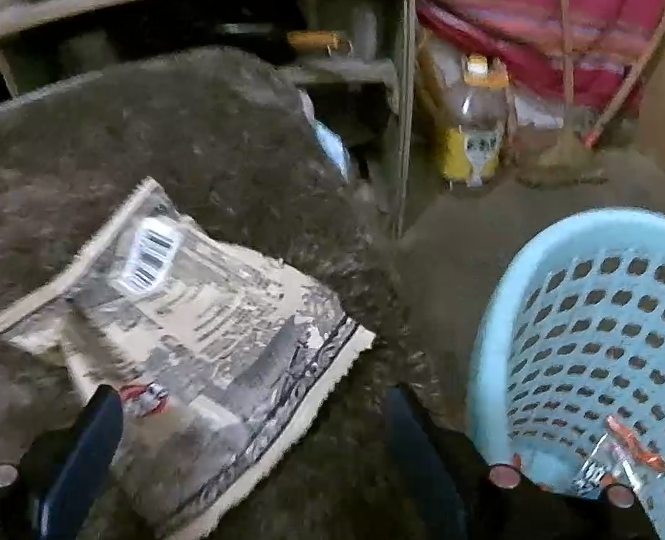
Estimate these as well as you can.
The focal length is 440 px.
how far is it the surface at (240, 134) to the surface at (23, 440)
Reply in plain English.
Straight-line distance, the surface at (240, 134) to the surface at (23, 440): 8.1 in.
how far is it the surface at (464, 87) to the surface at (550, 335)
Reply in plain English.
Straight-line distance, the surface at (464, 87) to the surface at (550, 335): 32.8 in.
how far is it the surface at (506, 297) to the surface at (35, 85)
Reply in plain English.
Straight-line distance, the surface at (506, 297) to the surface at (35, 85): 35.3 in.
